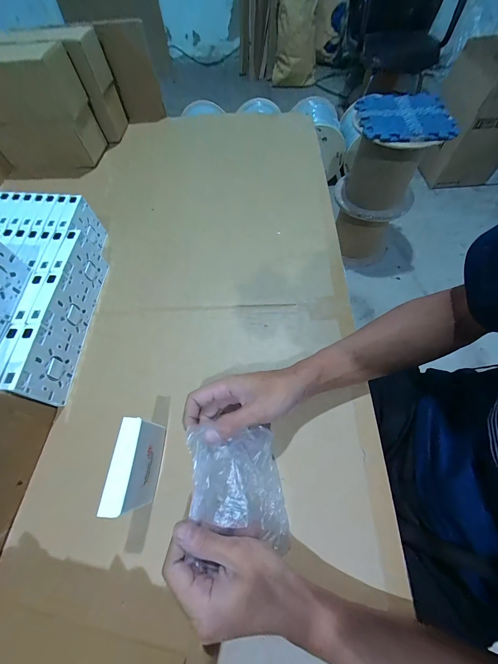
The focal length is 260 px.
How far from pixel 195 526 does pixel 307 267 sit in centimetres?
40.3

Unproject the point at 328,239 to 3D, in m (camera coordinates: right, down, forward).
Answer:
(0.157, -0.183, 0.514)

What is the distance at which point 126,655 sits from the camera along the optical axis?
25.0 centimetres

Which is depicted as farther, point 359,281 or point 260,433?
point 359,281

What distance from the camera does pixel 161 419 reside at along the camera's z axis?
0.36m

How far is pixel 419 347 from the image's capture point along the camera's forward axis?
0.33 meters

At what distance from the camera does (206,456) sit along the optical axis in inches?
10.58

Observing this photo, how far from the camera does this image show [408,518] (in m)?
0.36

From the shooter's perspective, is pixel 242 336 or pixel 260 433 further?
pixel 242 336

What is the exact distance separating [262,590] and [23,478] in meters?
0.31

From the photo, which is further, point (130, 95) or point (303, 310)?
point (130, 95)

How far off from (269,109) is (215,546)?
81.98 inches

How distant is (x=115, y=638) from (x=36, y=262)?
46.3cm

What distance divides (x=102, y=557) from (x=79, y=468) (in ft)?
0.35

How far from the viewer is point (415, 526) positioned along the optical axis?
35.5 cm

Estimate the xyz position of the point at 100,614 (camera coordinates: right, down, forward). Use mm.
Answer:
(-153, 292, 268)

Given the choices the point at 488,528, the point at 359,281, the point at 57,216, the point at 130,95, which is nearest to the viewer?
the point at 488,528

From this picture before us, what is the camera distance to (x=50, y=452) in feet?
1.13

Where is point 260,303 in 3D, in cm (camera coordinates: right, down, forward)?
(2.0, -4.8, 43.7)

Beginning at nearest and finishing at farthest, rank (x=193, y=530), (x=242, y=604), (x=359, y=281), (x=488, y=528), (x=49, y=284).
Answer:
(x=242, y=604), (x=193, y=530), (x=488, y=528), (x=49, y=284), (x=359, y=281)

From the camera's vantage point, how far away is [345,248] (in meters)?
1.54

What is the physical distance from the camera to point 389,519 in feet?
0.95

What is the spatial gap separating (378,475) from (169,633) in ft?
0.89
